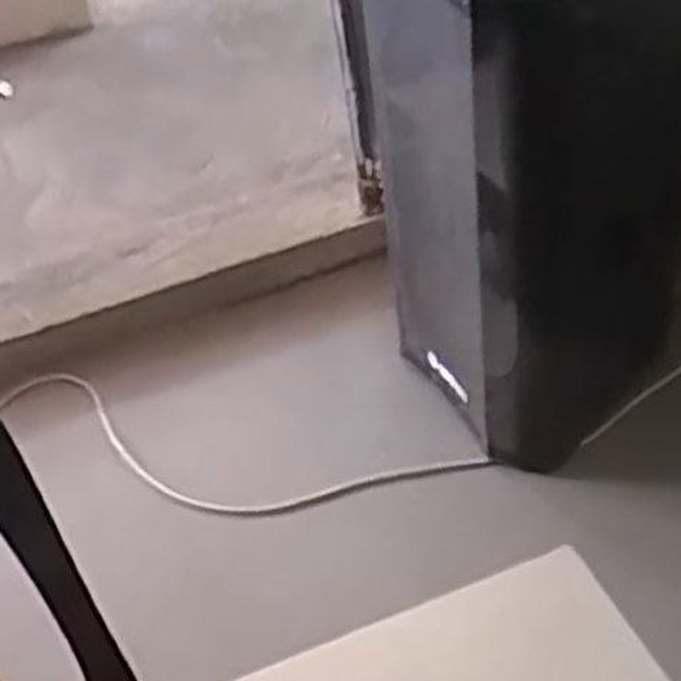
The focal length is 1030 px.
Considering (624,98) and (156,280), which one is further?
(156,280)

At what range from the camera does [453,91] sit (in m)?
1.270

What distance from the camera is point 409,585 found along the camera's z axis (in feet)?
4.807

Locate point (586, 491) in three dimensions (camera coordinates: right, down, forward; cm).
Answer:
(35.0, 21.4, 144.6)

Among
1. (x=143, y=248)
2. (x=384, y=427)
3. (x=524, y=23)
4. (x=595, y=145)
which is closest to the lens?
(x=524, y=23)

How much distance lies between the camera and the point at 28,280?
1.973 m

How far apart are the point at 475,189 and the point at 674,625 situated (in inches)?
24.73

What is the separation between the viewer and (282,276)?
1847mm

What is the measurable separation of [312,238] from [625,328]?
644 mm

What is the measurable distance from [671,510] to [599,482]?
10.5 centimetres

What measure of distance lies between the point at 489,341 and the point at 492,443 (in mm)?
152

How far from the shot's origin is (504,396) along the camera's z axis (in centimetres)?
152.3

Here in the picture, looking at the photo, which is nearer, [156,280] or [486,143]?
[486,143]

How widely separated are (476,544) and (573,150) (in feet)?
1.839

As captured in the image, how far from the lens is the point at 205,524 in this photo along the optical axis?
151.3 centimetres

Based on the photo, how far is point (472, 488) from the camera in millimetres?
1472

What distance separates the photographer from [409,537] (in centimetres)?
146.6

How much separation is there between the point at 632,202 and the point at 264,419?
715 millimetres

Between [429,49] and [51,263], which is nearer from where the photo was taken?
[429,49]

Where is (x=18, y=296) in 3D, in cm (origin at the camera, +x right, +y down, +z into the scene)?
(-59.7, -8.0, 194.0)

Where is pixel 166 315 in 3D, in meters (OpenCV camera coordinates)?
(-0.307, -0.043, 1.840)

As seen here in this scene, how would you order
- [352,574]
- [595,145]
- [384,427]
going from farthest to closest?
[384,427]
[352,574]
[595,145]

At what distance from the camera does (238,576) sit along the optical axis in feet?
4.948
